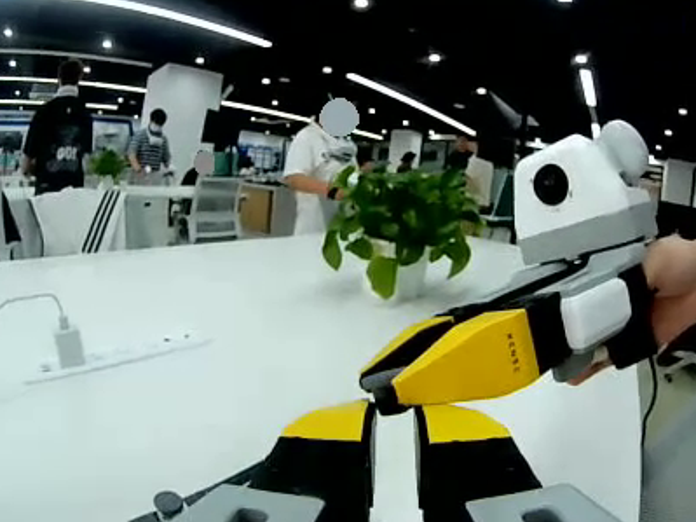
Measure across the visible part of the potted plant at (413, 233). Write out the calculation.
Actual span ≈ 28.1 cm
Edges: (327, 232), (465, 234)
Apparent span = √((465 - 327)² + (234 - 232)²) = 138 px
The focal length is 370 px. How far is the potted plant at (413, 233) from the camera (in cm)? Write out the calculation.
Depth = focal length × actual span / apparent span = 370 × 28.1 / 138 = 75.3 cm
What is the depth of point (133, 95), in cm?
443.4
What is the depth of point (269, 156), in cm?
522.1
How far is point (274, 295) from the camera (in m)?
0.760
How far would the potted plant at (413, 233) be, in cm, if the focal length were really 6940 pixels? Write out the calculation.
Depth = focal length × actual span / apparent span = 6940 × 28.1 / 138 = 1413.1 cm
